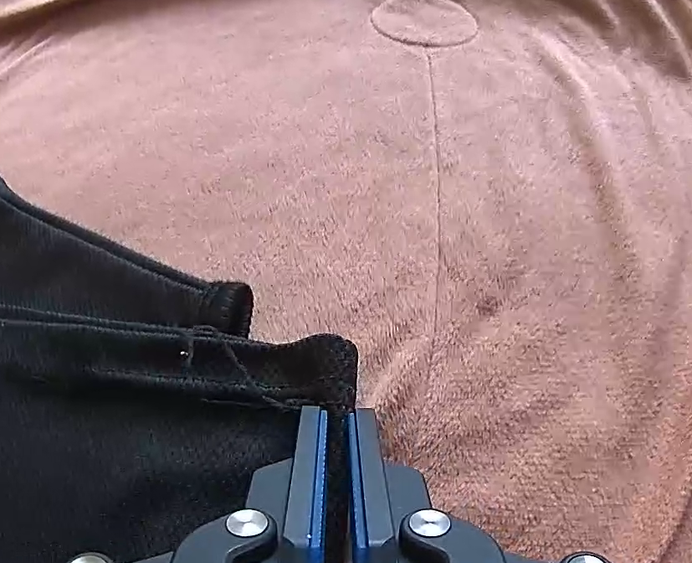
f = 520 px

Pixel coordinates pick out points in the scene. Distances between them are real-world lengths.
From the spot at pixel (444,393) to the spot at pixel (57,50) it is 30.7 centimetres.
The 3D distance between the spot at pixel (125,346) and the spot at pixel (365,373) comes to 7.8 centimetres.
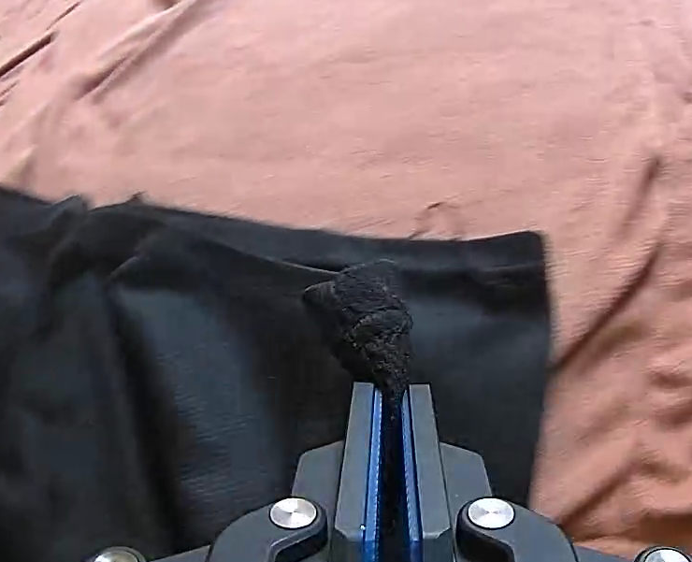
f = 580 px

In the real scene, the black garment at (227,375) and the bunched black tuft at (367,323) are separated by 4.2 centimetres, point to point.
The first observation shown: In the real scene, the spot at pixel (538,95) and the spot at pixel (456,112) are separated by 4.9 centimetres, point to point.
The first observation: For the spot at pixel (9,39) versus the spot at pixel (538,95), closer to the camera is the spot at pixel (538,95).
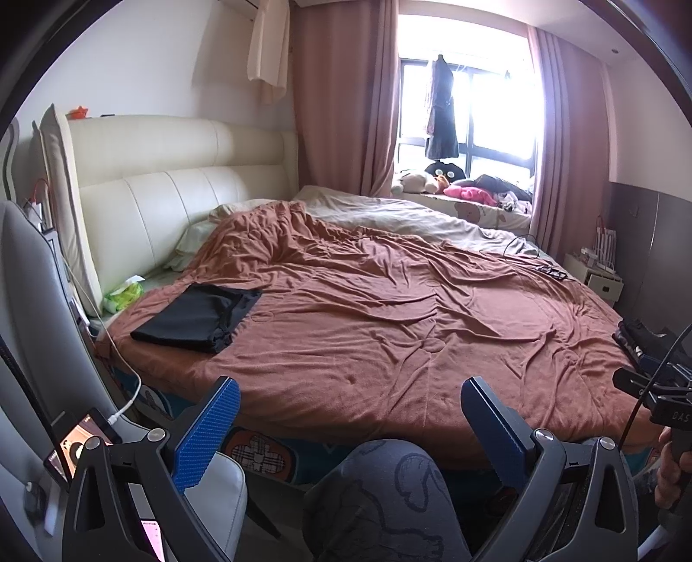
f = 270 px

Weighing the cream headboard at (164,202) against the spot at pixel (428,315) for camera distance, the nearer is the spot at pixel (428,315).
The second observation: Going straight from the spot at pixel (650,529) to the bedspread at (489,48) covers 19.5 centimetres.
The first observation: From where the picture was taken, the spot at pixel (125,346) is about 15.3 centimetres away.
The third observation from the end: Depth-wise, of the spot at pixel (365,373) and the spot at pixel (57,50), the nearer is the spot at pixel (365,373).
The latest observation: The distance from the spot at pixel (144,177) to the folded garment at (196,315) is 64.6 centimetres.
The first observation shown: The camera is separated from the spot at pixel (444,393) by 16.5 centimetres.
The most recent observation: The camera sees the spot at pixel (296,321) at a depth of 59.4 centimetres.
